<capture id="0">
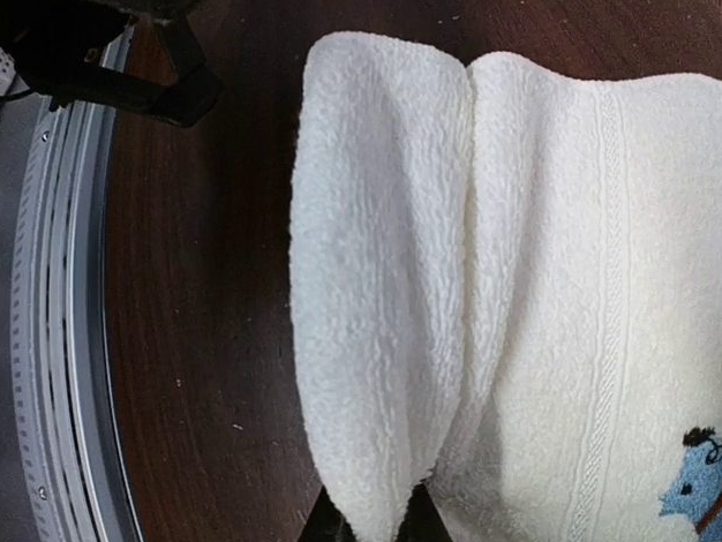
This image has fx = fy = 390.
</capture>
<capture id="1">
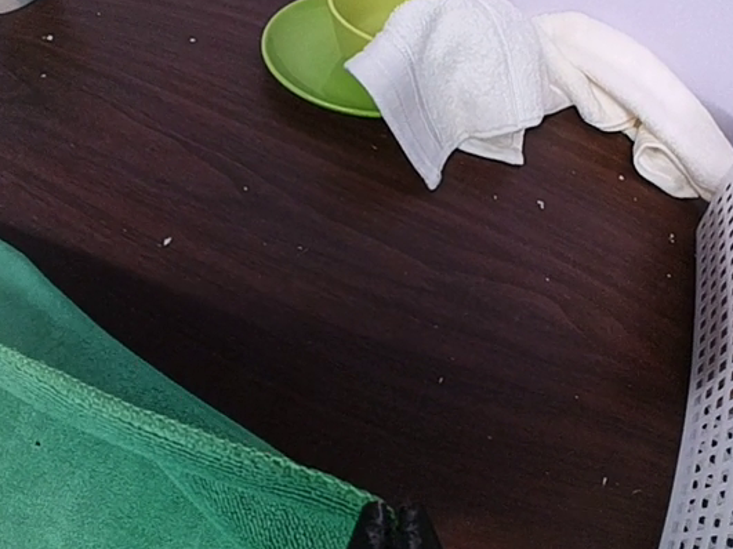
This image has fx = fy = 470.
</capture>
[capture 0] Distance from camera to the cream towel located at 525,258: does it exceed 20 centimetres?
no
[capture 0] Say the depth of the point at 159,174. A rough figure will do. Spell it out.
sixteen centimetres
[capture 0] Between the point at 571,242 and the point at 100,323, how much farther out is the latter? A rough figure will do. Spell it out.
eleven centimetres
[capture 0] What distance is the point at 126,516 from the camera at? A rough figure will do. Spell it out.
sixteen centimetres
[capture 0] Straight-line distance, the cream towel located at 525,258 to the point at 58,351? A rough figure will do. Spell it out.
twenty-five centimetres
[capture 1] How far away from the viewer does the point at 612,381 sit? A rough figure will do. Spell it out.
twenty-three centimetres
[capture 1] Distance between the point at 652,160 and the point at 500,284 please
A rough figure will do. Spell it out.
eighteen centimetres
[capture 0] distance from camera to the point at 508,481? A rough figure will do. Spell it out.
eight centimetres
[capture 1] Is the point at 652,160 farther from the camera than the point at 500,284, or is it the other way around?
the point at 652,160
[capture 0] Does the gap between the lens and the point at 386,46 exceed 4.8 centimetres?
yes
